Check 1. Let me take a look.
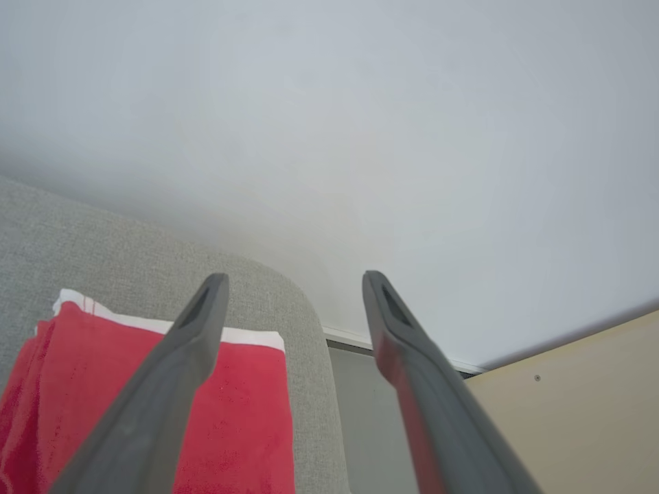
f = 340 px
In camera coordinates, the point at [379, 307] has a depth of 9.4 centimetres.
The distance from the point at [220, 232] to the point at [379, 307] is 33.4 centimetres.
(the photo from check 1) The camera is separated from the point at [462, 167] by 36.5 centimetres.
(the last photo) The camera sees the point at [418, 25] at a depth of 27.1 centimetres.
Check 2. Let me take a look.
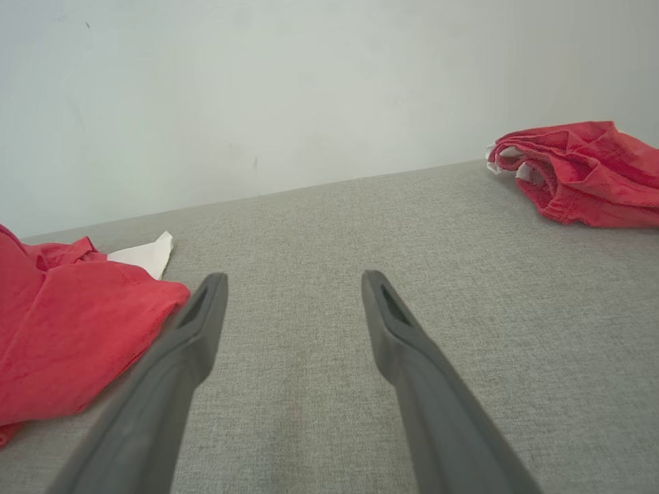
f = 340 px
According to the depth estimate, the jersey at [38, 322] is 18.4 centimetres from the camera.
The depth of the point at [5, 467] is 15.6 centimetres.
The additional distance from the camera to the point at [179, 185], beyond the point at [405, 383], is 51.1 centimetres.
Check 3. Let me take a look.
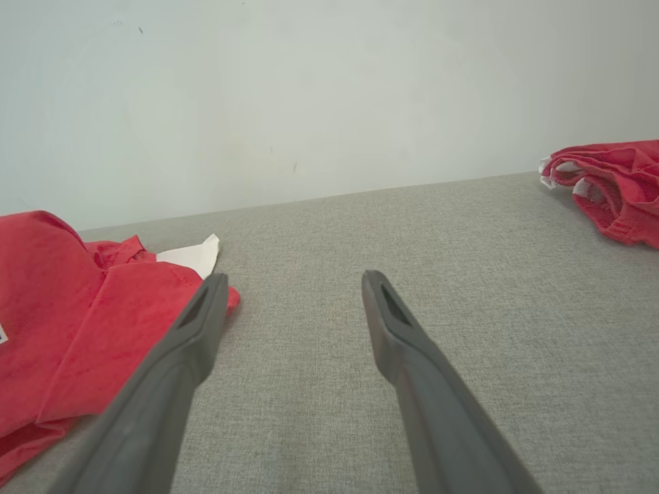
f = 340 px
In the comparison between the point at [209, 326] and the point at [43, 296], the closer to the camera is the point at [209, 326].
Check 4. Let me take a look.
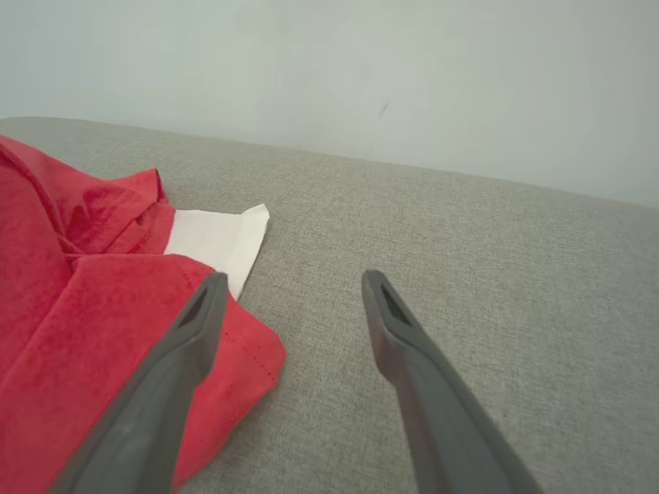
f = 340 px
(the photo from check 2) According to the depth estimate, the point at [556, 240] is 25.3 centimetres from the camera.
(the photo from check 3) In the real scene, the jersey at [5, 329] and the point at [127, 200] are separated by 51.6 centimetres, point to point.
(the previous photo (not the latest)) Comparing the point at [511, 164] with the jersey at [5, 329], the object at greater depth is the point at [511, 164].
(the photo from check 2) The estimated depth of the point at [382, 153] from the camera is 56.8 centimetres.
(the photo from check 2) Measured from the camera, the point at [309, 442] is 15.3 centimetres away.
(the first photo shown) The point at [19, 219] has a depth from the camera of 19.0 centimetres.
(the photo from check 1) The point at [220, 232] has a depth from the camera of 39.4 centimetres.
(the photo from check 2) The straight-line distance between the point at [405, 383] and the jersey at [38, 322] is 22.2 centimetres.
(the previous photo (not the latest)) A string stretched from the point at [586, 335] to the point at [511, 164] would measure 42.6 centimetres.
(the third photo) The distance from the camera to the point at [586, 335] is 19.3 centimetres.
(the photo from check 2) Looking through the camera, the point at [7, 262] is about 20.3 centimetres away.
